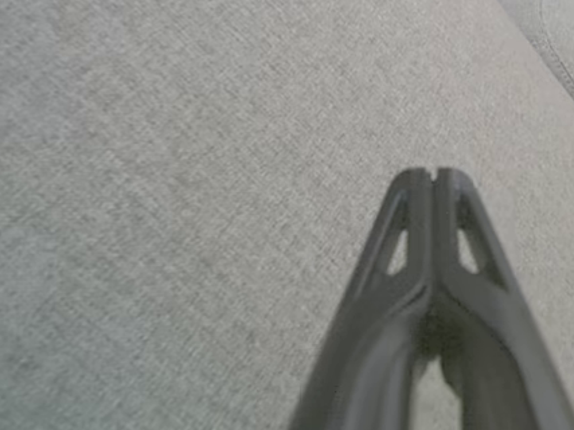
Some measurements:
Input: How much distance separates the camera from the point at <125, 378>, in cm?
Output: Somewhere near 15.0 centimetres.
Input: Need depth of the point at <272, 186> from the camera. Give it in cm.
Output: The point at <272, 186> sits about 19.1 centimetres away.
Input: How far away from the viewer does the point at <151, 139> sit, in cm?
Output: That's 17.4 centimetres.
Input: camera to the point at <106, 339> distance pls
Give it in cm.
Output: It's 15.0 centimetres away.
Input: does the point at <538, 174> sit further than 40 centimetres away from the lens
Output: nope
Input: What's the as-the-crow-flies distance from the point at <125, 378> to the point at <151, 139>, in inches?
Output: 2.3 inches
